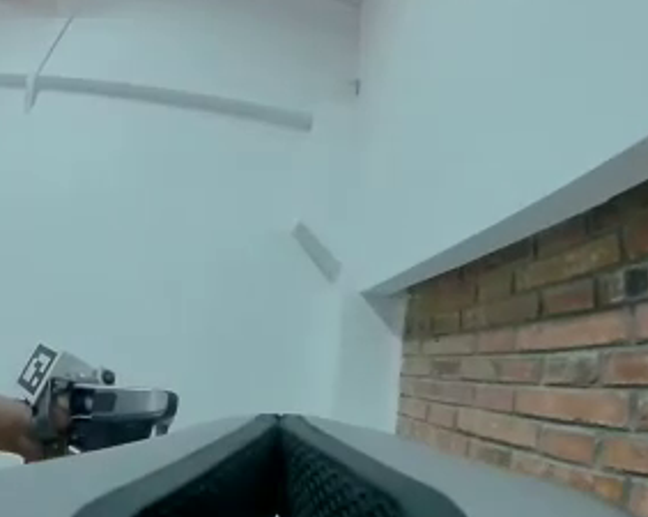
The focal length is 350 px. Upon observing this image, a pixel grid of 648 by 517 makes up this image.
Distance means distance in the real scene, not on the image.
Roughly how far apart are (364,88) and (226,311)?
1046mm

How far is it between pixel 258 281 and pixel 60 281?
68.3cm

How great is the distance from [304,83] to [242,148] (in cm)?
40.7

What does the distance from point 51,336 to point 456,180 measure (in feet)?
4.07

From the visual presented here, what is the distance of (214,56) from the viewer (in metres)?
1.32

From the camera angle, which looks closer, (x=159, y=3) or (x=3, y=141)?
(x=3, y=141)

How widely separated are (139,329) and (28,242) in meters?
0.53

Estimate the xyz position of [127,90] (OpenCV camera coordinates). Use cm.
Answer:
(-79.2, -69.2, 120.5)

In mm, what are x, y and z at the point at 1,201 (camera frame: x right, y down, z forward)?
(-1199, -214, 978)

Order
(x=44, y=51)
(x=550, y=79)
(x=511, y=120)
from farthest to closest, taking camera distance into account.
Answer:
(x=44, y=51), (x=511, y=120), (x=550, y=79)

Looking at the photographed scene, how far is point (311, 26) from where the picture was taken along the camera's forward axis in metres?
1.50

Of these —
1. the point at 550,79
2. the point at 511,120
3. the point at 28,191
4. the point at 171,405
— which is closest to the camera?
the point at 171,405

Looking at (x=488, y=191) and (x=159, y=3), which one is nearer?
(x=488, y=191)

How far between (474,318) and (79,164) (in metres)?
1.39

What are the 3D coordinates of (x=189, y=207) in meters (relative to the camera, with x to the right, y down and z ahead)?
(-0.474, -0.180, 1.167)

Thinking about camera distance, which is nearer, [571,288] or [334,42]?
[571,288]

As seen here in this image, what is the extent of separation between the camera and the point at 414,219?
818 millimetres

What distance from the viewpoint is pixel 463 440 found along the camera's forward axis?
69.8cm

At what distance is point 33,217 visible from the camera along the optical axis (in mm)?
1003

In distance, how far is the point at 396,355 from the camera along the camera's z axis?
107.0 cm

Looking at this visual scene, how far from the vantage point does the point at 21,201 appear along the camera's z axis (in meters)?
1.00

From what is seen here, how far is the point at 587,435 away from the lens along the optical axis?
16.95 inches

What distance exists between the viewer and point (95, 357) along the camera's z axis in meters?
0.95
